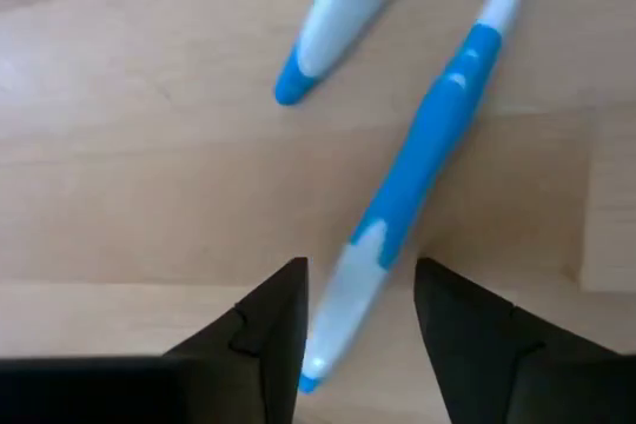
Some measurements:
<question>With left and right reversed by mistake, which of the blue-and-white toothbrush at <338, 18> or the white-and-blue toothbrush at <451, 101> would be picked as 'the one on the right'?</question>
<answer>the blue-and-white toothbrush</answer>
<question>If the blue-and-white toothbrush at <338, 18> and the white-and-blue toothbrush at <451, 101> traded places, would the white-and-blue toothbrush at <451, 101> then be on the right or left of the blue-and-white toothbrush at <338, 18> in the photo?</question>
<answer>left</answer>
